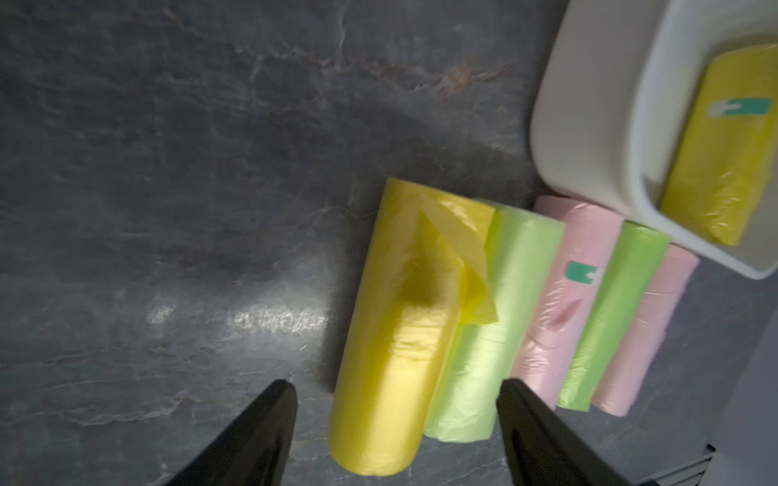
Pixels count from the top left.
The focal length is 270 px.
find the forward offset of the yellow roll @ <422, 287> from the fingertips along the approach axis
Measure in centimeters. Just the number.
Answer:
3.0
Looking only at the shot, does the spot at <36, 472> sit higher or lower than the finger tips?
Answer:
lower
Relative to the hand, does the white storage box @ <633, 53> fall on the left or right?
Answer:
right
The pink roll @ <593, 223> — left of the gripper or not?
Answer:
no
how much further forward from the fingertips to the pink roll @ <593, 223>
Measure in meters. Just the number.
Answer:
0.076
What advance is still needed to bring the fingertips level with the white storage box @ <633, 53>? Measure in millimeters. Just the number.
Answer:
69
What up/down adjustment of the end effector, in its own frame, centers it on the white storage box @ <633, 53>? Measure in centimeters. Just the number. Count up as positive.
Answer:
10.2
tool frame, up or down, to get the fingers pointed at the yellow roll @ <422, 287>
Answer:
up
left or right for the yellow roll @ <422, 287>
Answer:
right
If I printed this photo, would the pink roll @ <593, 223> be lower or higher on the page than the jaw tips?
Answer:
higher
